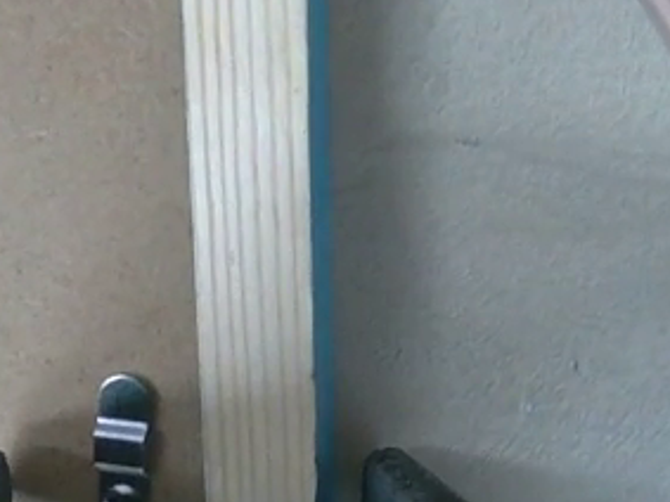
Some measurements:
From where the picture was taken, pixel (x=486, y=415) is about 15 centimetres away.
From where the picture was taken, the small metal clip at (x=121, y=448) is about 15 centimetres away.
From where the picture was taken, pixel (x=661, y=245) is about 14 centimetres away.
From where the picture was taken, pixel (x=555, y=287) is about 15 centimetres away.
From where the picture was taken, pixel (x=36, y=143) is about 15 centimetres away.
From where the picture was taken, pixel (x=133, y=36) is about 14 centimetres away.
